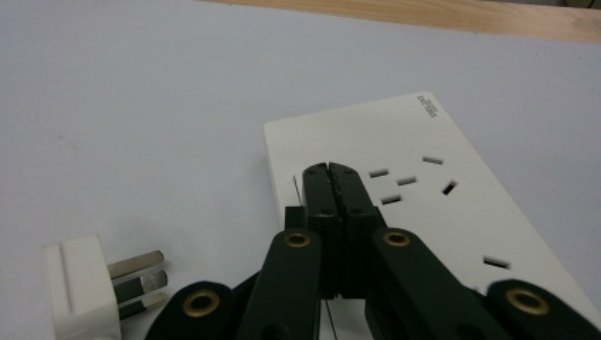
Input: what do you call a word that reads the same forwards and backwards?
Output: It's called a palindrome, like "level".
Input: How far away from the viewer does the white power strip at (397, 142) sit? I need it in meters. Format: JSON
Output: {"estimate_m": 0.132}
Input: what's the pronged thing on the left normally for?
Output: It's a plug, used to connect a device to mains power through a socket.
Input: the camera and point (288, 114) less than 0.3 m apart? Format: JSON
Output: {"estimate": true}
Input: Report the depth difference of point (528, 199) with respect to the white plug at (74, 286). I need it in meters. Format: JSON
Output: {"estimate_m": 0.046}
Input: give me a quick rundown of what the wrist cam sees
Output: A black gripper with brass-coloured pivots reaches in from the bottom of the frame, over a pale grey surface. Under and behind it is a flat white panel with dark slots, like a power outlet. A white plug with metal prongs lies on the left, and a strip of light wood runs along the top.
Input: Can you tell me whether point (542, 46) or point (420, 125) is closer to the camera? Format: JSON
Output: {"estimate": "point (420, 125)"}
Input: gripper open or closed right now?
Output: Closed, or very nearly so.
